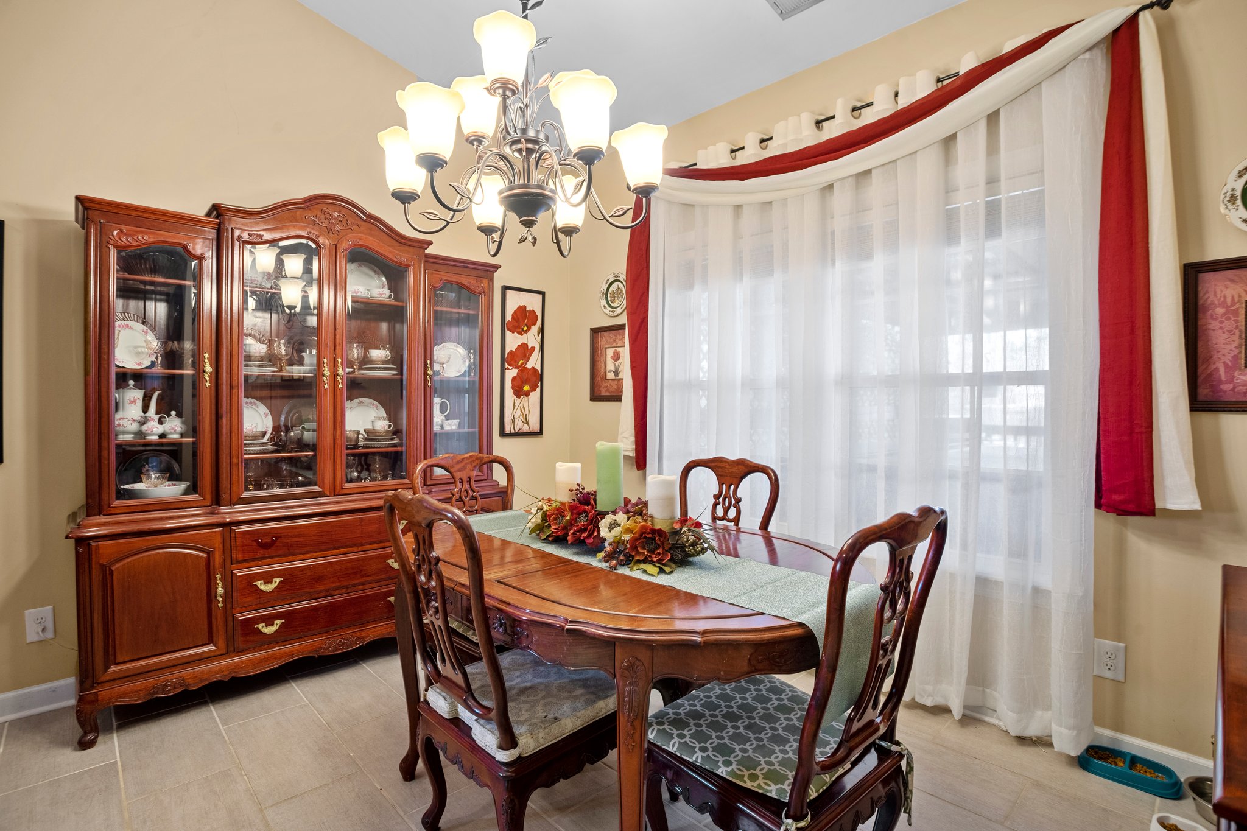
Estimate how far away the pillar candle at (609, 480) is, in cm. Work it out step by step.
Endpoints: (608, 441), (608, 511)
Physical span ~ 21.7 cm
Apparent span = 511 - 441 = 70 px
Focal length ~ 590 px
Depth = focal length * physical span / apparent span = 590 * 21.7 / 70 = 182.9 cm
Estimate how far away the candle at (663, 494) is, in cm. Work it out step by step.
Endpoints: (661, 474), (661, 519)
Physical span ~ 12.9 cm
Apparent span = 519 - 474 = 45 px
Depth = focal length * physical span / apparent span = 590 * 12.9 / 45 = 169.1 cm
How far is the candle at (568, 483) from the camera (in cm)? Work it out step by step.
Endpoints: (567, 462), (567, 500)
Physical span ~ 11.8 cm
Apparent span = 500 - 462 = 38 px
Depth = focal length * physical span / apparent span = 590 * 11.8 / 38 = 183.2 cm
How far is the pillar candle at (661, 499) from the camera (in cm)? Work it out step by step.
Endpoints: (661, 474), (661, 519)
Physical span ~ 12.8 cm
Apparent span = 519 - 474 = 45 px
Depth = focal length * physical span / apparent span = 590 * 12.8 / 45 = 167.8 cm
